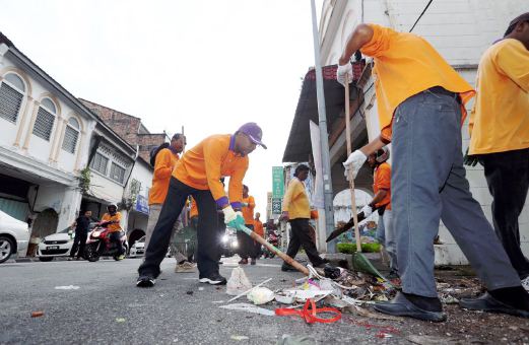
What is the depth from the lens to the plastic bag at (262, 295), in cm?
197.6
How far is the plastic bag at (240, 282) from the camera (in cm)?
244.1
